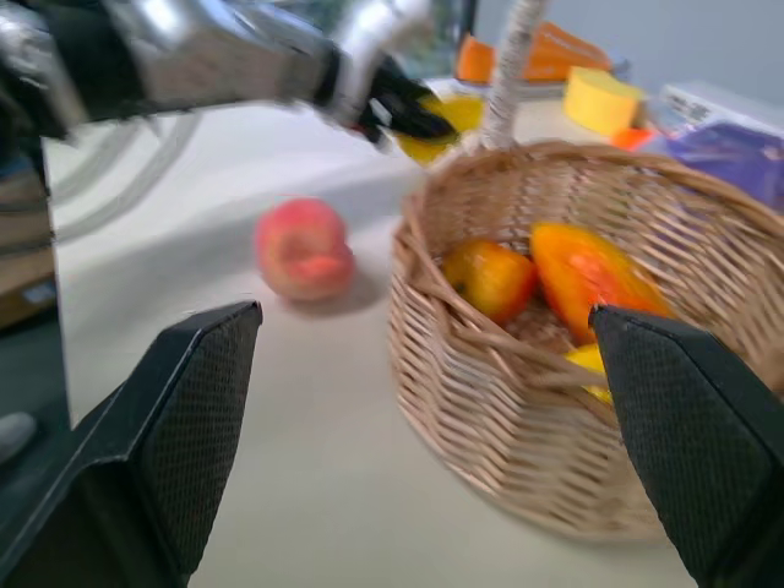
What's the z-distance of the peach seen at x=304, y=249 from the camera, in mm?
The depth is 295 millimetres.
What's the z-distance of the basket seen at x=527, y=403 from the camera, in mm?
The depth is 173 millimetres.
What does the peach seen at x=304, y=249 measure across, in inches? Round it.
I'd put it at 2 inches.
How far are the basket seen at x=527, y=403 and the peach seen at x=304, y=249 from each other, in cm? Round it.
It comes to 17 centimetres.
